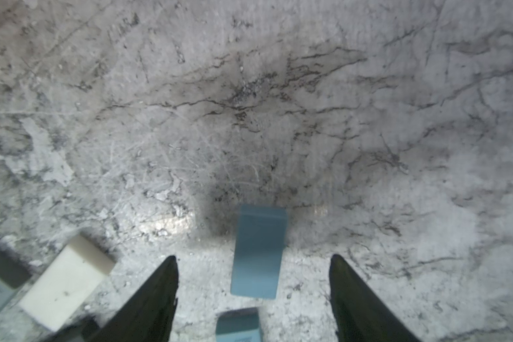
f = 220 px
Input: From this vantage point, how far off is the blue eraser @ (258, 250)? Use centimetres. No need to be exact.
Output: around 11 centimetres
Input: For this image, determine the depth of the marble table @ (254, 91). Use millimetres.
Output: around 109 millimetres
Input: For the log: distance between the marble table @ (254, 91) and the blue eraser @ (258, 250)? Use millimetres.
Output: around 75 millimetres
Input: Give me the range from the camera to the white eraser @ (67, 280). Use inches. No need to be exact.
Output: around 4 inches
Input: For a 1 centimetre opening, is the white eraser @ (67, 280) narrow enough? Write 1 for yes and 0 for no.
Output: 0
